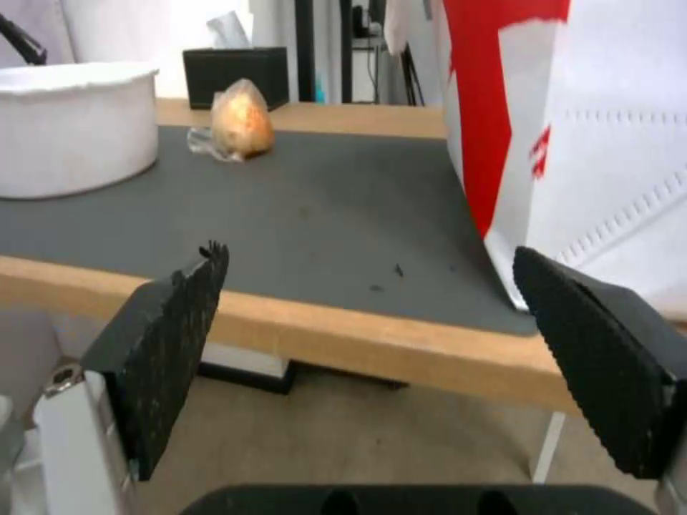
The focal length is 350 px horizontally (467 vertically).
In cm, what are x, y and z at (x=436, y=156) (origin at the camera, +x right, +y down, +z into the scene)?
(12.9, -10.6, 50.1)

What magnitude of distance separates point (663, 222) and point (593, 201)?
3.8 centimetres

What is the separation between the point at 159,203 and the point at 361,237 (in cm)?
23.4

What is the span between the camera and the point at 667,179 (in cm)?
19.5

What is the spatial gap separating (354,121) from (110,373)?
65.9 cm

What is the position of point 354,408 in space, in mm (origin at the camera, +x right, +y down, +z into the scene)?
(28, 389, 1175)

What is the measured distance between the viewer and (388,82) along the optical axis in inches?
108.94

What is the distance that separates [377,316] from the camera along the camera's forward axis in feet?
0.781

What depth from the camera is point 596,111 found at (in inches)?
7.69

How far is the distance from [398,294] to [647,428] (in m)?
0.185

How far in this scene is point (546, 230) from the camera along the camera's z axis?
0.718 ft

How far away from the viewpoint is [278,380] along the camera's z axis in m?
1.212

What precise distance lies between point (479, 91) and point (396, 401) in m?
1.060

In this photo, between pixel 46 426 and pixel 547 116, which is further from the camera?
pixel 547 116

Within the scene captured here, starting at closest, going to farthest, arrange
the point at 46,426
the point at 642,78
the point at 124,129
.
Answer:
the point at 46,426 < the point at 642,78 < the point at 124,129

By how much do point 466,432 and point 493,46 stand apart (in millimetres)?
1063

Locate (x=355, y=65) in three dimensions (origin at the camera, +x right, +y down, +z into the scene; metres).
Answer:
(0.046, -0.740, 1.813)

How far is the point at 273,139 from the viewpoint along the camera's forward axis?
51.8cm

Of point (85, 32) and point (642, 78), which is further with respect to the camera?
point (85, 32)

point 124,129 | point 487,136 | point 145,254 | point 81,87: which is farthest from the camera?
point 124,129

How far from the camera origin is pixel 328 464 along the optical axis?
40.34 inches

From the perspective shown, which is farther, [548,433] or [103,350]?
[548,433]

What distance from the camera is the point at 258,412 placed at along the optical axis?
116.6 cm
